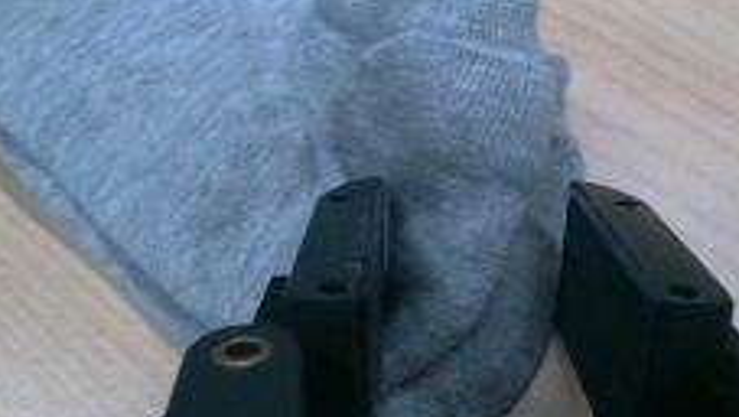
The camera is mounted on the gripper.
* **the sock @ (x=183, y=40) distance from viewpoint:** 13.2 centimeters
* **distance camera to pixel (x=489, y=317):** 9.1 centimeters
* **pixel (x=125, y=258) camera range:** 10.9 centimeters
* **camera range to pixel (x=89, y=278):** 11.8 centimeters
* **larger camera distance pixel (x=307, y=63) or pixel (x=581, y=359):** Pixel (x=307, y=63)
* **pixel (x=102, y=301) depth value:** 11.8 centimeters
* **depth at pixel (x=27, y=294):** 12.4 centimeters
